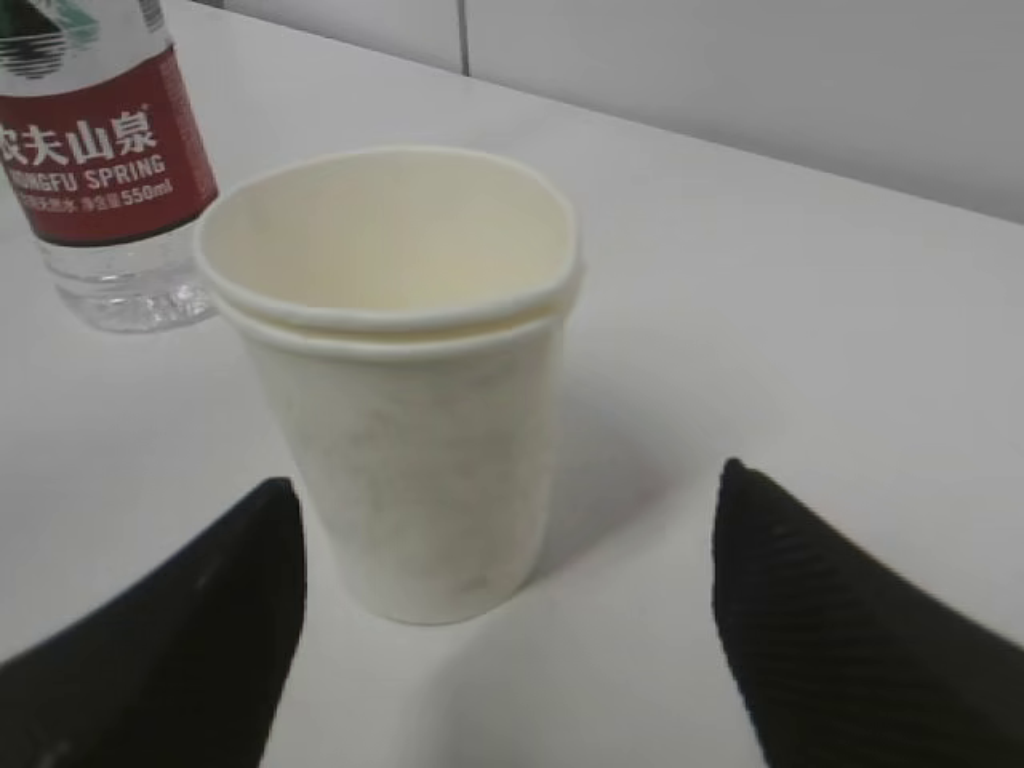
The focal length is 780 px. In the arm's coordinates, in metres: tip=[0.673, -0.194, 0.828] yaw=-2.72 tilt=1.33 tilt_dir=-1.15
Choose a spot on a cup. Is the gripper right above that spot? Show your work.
Cup: pixel (400, 400)
Going straight down, the gripper lands at: (502, 730)
Gap right in the picture ≈ -0.019 m
Gap up in the picture ≈ 0.026 m
Picture right, in the arm's axes = (cos(yaw), sin(yaw)) = (cos(-2.72), sin(-2.72)) = (-0.912, -0.409)
Picture up, in the arm's axes = (-sin(yaw), cos(yaw)) = (0.409, -0.912)
Move = gap right × picture right + gap up × picture up = -0.019 × (-0.912, -0.409) + 0.026 × (0.409, -0.912) = (0.028, -0.016) m
Target = tip + move = (0.673, -0.194) + (0.028, -0.016) = (0.701, -0.210) m
Length of the move = √(0.028² + (-0.016)²) = 0.032 m
Lined up (within 0.02 m)? 0.032 ≥ 0.02, so no
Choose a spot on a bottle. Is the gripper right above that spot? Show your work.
Bottle: pixel (106, 162)
Going straight down, the gripper lands at: (502, 730)
Gap right in the picture ≈ -0.122 m
Gap up in the picture ≈ 0.153 m
Picture right, in the arm's axes = (cos(yaw), sin(yaw)) = (cos(-2.72), sin(-2.72)) = (-0.912, -0.409)
Picture up, in the arm's axes = (-sin(yaw), cos(yaw)) = (0.409, -0.912)
Move = gap right × picture right + gap up × picture up = -0.122 × (-0.912, -0.409) + 0.153 × (0.409, -0.912) = (0.174, -0.090) m
Target = tip + move = (0.673, -0.194) + (0.174, -0.090) = (0.847, -0.284) m
Length of the move = √(0.174² + (-0.090)²) = 0.196 m
Lined up (within 0.02 m)? 0.196 ≥ 0.02, so no
